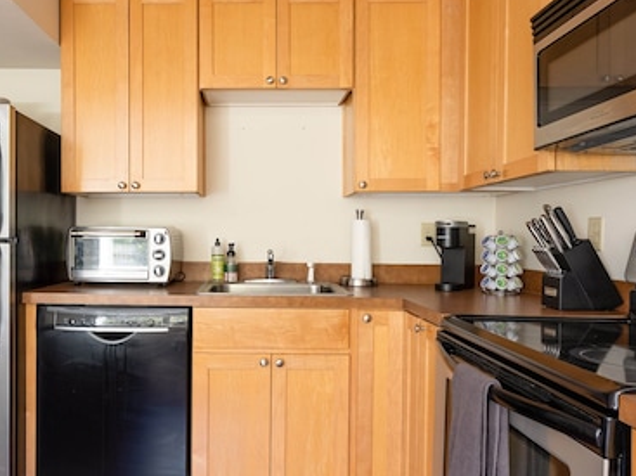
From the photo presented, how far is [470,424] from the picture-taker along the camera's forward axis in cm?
127

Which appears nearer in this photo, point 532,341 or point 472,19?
point 532,341

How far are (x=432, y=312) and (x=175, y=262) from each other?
1.33 metres

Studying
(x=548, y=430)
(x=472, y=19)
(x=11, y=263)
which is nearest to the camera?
(x=548, y=430)

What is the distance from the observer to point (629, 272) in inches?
65.0

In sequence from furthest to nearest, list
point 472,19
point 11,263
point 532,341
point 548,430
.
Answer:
point 472,19 > point 11,263 > point 532,341 > point 548,430

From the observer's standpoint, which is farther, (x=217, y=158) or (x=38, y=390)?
(x=217, y=158)

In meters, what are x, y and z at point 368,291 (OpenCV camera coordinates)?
(0.22, 0.25, 2.32)

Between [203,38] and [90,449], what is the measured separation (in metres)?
1.86

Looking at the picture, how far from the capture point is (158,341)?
1.95 metres

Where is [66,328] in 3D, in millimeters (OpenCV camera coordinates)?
(-1025, 367, 1903)

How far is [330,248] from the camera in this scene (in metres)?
2.67

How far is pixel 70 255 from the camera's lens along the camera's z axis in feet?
7.25

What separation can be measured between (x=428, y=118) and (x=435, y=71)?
0.71 feet

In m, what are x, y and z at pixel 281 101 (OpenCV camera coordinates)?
(-0.20, -0.70, 2.57)

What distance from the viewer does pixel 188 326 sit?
1.97 metres

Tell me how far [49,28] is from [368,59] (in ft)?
4.73

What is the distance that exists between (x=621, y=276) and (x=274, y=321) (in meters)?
1.22

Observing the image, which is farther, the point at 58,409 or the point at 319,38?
the point at 319,38

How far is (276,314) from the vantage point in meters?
2.02

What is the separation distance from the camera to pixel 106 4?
2225mm

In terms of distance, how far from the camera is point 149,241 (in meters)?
2.24

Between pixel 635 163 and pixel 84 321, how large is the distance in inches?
79.1
